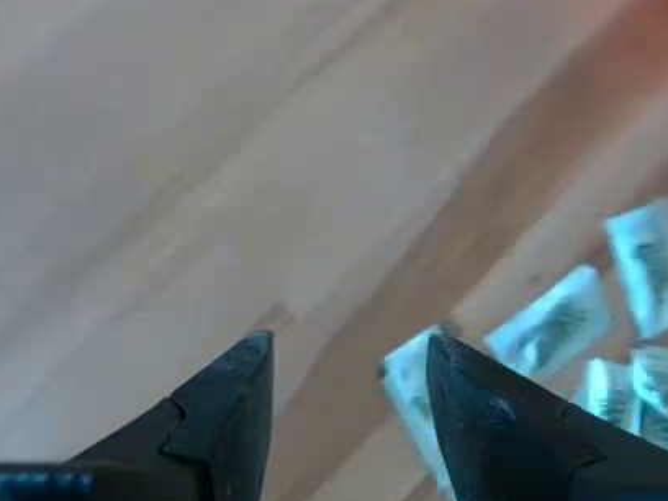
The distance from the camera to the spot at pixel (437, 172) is 22.5 cm.
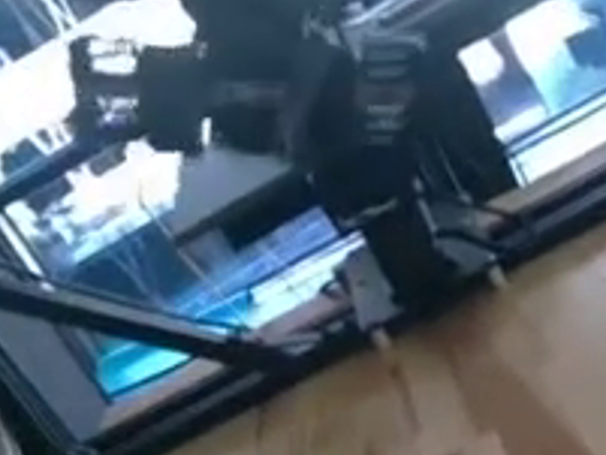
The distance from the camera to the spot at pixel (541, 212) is 80.6 cm.
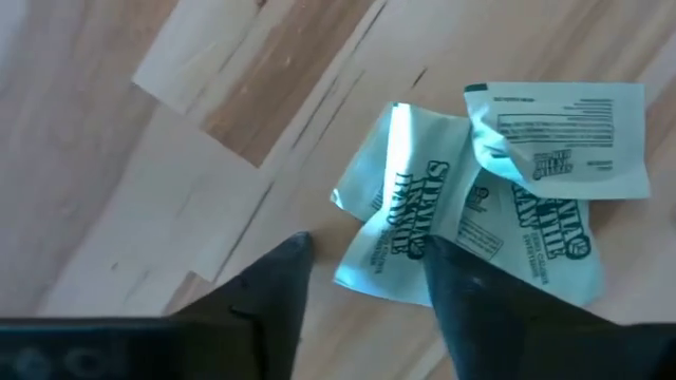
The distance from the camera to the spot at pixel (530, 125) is 9.3 cm.
